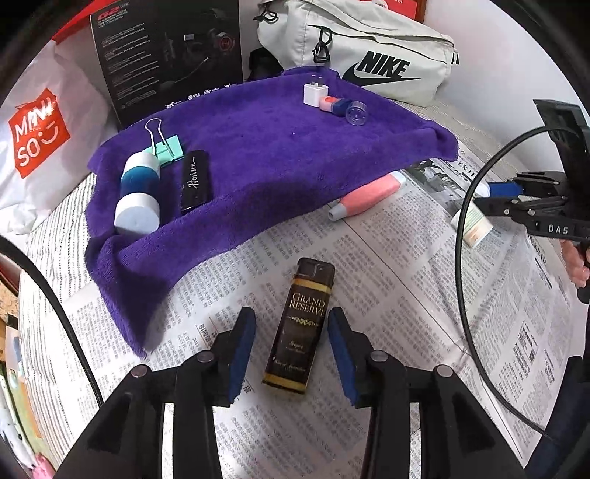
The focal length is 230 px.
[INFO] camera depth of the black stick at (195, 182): 15.9 cm
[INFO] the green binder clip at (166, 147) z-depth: 18.4 cm
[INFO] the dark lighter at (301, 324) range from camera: 11.5 cm
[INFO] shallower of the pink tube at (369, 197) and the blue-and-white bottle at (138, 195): the blue-and-white bottle
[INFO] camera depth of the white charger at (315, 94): 23.9 cm
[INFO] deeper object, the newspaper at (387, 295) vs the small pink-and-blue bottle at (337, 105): the small pink-and-blue bottle
